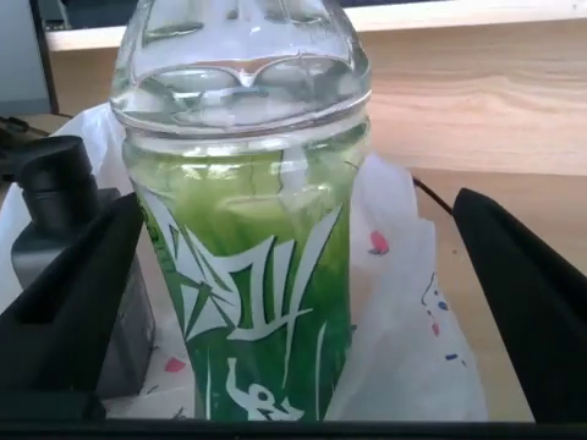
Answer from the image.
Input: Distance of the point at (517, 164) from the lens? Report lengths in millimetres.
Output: Depth: 457 mm.
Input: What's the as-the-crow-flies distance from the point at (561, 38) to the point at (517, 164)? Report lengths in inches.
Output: It's about 5.1 in.
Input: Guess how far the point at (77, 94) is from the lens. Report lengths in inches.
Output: Its depth is about 21.4 in.
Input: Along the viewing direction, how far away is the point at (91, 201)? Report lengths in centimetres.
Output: The camera is 17.1 cm from the point at (91, 201).
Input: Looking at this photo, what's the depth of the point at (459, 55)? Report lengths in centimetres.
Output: About 42.1 cm.
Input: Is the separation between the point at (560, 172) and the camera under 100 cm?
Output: Yes.
